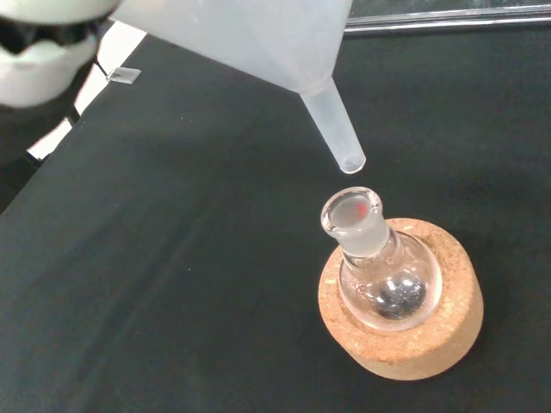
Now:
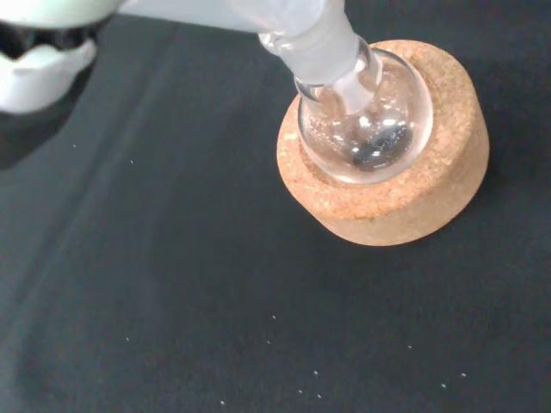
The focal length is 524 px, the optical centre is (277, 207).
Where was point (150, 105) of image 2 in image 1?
[208, 222]
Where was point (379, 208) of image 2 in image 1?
[397, 356]
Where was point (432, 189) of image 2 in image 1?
[438, 346]
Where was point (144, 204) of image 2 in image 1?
[196, 309]
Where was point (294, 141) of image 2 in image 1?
[333, 286]
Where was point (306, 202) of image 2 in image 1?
[340, 339]
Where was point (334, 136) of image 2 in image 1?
[366, 293]
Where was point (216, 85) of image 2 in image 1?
[266, 216]
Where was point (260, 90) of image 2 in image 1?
[302, 227]
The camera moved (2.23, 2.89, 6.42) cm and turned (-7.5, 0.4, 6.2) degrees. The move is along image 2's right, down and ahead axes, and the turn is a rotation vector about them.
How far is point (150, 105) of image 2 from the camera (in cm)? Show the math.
Match in image 1: (208, 222)
Lens distortion: small
Without the rotation = (208, 222) rotated by (7.5, -0.4, -6.2) degrees = (202, 161)
Shift in y = 161 - 105 = 56 px
Pixels from centre = 161 - 207 = -46 px
Depth = (focal length * move down - pixels from centre * move ahead) / shift = (524 * 2.89 - (-46) * 6.42) / 56 = (1514.36 - (-295.32)) / 56 = 1809.68 / 56 = 32.3 cm
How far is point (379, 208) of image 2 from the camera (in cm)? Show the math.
Match in image 1: (397, 356)
Lens distortion: small
Without the rotation = (397, 356) rotated by (7.5, -0.4, -6.2) degrees = (401, 271)
Shift in y = 271 - 208 = 63 px
Pixels from centre = 271 - 207 = 64 px
Depth = (focal length * move down - pixels from centre * move ahead) / shift = (524 * 2.89 - 64 * 6.42) / 63 = (1514.36 - 410.88) / 63 = 1103.48 / 63 = 17.5 cm
